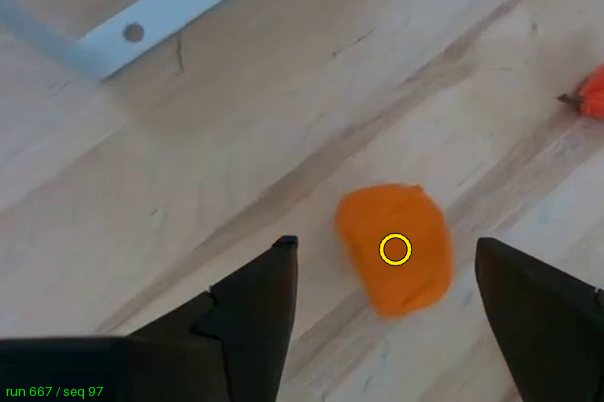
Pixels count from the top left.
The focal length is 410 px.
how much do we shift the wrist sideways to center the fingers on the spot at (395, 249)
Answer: 0.004 m right
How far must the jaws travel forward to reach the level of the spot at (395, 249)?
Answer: 0.008 m
